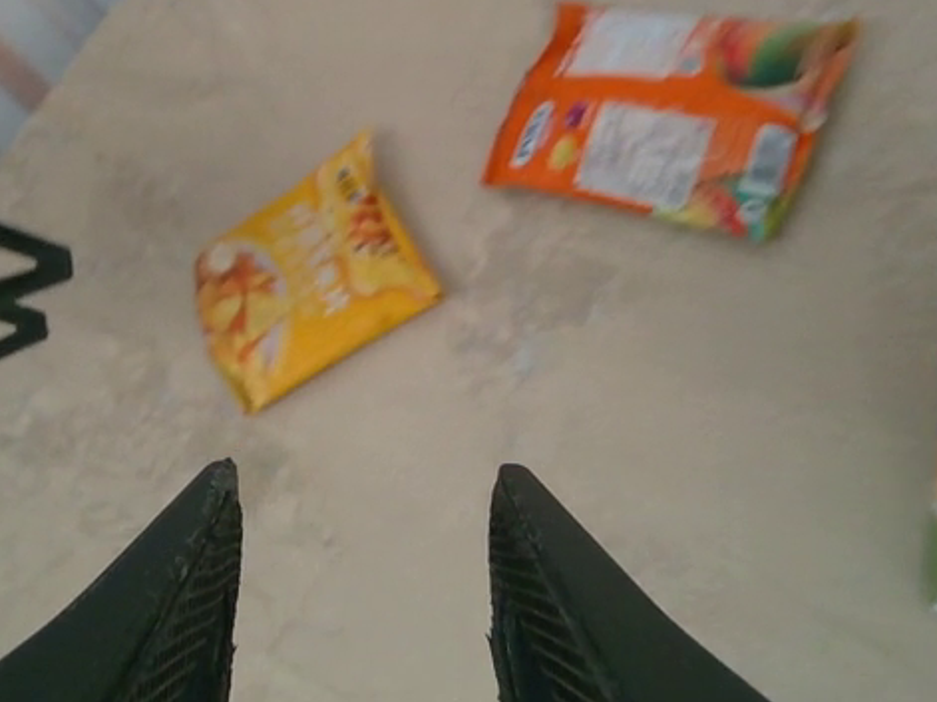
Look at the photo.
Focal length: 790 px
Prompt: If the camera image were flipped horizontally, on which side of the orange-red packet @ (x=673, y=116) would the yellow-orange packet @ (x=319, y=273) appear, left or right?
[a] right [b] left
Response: [a] right

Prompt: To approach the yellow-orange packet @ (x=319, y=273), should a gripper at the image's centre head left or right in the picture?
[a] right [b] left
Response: [b] left

